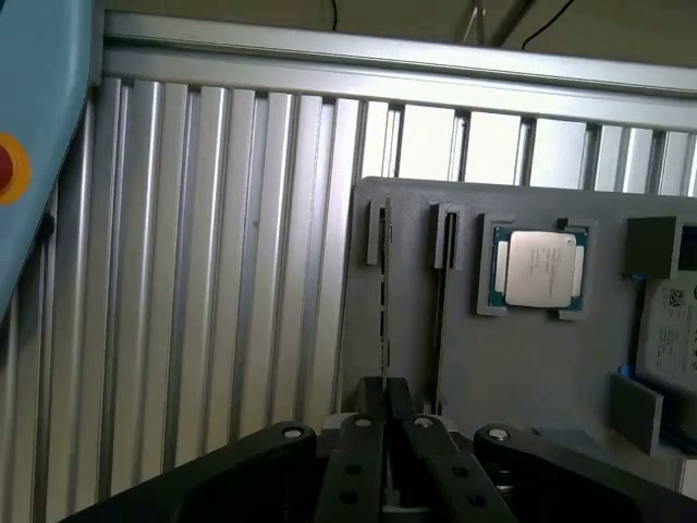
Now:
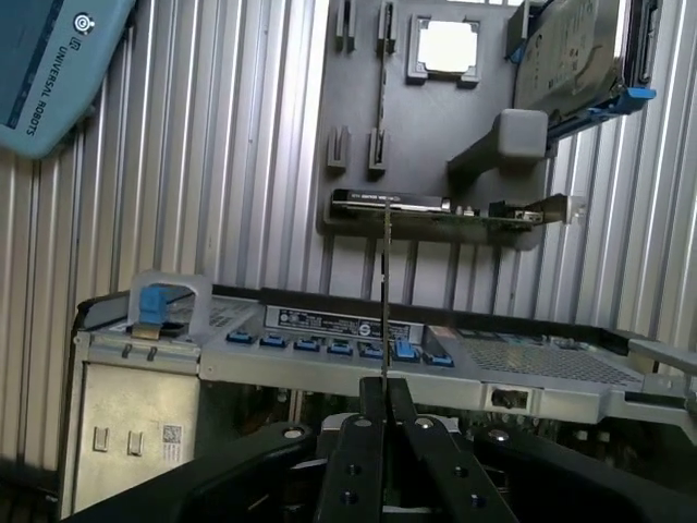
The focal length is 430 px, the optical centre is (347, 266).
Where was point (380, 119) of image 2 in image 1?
[434, 376]
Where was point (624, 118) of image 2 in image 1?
out of view
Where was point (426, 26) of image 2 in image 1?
[506, 237]
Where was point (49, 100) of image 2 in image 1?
out of view
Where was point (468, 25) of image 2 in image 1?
[571, 235]
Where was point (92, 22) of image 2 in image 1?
out of view
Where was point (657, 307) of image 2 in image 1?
out of view
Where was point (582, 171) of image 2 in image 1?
out of view
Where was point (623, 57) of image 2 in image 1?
out of view
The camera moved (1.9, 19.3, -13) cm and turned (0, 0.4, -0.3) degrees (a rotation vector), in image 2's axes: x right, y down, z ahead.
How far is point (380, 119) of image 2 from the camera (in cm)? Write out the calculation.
In image 1: (434, 376)
Lens distortion: small
Corrected for the turn = (434, 376) rotated by (0, -0.4, 0.3) degrees = (430, 376)
Shift in y = 376 − 119 = 257 px
Pixels from centre = 376 − 266 = 110 px
Depth = (focal length × move down − pixels from centre × move ahead) / shift = (430 × 19.3 − 110 × (-13)) / 257 = (8299 − (-1430)) / 257 = 9729 / 257 = 37.9 cm
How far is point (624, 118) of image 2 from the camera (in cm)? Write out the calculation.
In image 1: out of view, so can't triangulate
Estimated depth ≈ 39.7 cm
